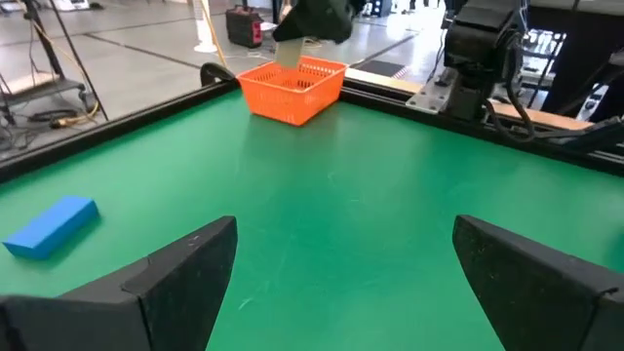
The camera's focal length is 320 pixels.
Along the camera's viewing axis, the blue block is 24.2 cm out.
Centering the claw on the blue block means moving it 22.8 cm left and 7.3 cm down.
